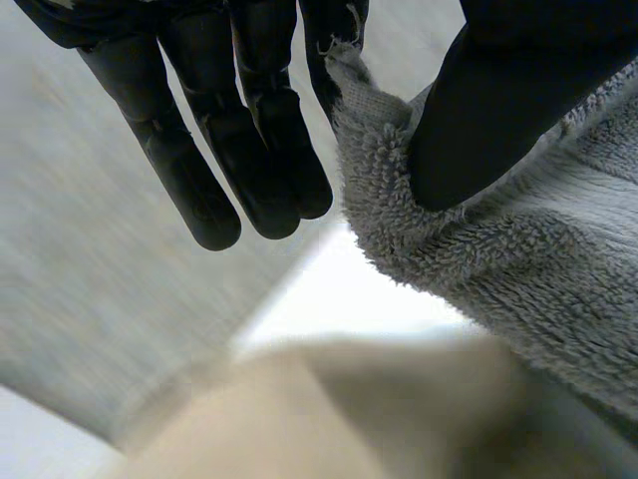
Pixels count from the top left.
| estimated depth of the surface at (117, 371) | 541 mm. |
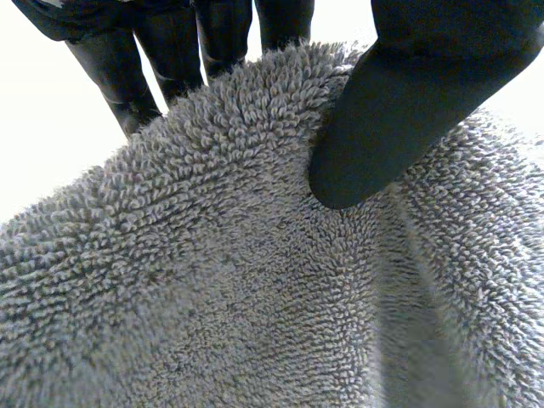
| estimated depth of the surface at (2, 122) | 496 mm. |
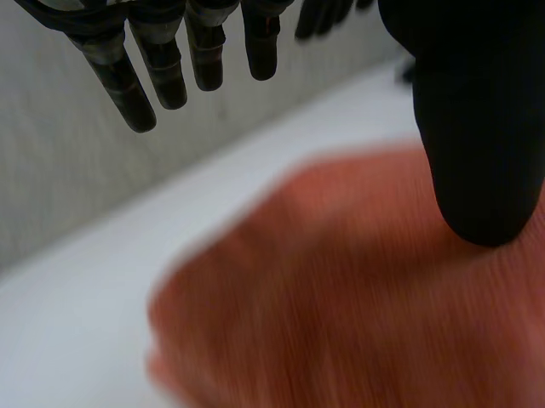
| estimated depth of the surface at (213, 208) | 601 mm. |
